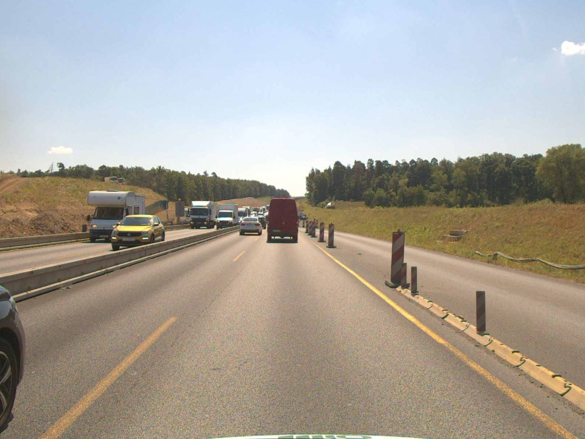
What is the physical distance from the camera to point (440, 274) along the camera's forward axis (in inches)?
650

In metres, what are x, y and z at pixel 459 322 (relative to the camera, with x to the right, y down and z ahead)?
(2.45, 1.45, 8.69)

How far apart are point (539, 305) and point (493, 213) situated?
93.9 ft

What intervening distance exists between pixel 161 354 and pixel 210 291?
18.7ft

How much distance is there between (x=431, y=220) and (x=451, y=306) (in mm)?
40567

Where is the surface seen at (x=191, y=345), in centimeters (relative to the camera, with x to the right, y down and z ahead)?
(-123, 147, 724)

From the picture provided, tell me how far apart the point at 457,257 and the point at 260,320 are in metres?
16.9

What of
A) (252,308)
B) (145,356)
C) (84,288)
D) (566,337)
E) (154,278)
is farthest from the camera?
(154,278)

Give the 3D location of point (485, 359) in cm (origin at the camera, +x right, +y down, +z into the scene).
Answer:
(215, 149, 659)

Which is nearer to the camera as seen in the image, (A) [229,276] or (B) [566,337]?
(B) [566,337]

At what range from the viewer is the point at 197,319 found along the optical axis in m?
8.98

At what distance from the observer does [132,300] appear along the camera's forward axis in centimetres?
1092

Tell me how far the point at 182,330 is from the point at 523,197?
3286 cm

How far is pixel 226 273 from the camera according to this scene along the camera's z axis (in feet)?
52.9

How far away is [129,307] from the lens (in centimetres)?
1012

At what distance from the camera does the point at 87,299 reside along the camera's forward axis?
11.0 metres

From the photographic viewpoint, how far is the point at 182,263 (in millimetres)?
19585

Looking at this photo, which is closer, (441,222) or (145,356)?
(145,356)

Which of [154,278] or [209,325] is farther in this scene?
[154,278]

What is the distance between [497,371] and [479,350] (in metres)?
0.95

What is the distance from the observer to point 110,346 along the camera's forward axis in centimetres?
700

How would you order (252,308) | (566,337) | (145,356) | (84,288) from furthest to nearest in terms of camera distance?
1. (84,288)
2. (252,308)
3. (566,337)
4. (145,356)

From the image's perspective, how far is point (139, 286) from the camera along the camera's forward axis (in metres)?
13.0
